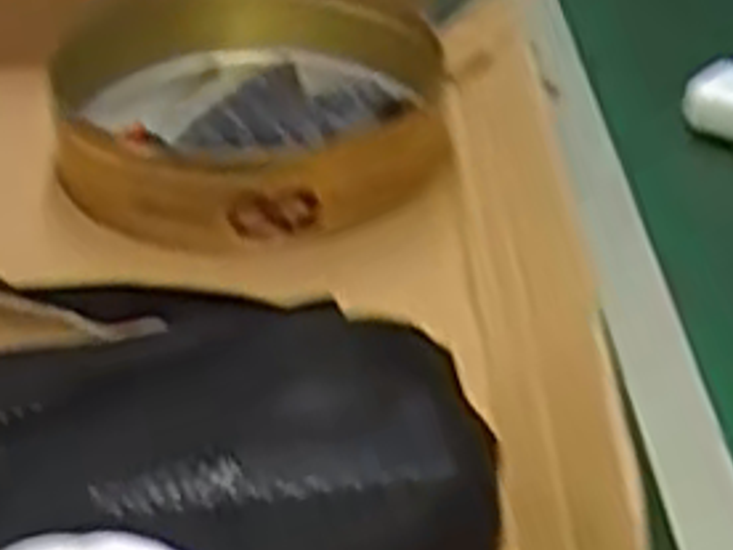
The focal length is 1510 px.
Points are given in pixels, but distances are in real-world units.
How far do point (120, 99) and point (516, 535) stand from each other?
0.381 meters

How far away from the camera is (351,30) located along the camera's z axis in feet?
2.634

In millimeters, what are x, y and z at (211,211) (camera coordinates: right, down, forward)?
(-67, -28, 648)

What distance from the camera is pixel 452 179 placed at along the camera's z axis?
28.33 inches

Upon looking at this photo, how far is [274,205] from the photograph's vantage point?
65.8 cm

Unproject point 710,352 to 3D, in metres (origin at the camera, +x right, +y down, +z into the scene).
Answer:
(0.170, 0.038, 0.781)

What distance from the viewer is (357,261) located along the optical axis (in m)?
0.685

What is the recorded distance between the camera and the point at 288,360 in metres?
0.516

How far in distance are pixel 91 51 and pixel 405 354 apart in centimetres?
33.8

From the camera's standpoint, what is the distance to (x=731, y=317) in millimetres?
778

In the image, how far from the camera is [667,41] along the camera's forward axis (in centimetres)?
128.5

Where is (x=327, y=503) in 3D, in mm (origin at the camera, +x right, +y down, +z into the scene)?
(-13, 71, 473)

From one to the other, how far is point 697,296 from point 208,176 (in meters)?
0.282

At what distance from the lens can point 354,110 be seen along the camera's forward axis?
0.734 metres

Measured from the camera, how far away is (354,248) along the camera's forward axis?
2.257ft
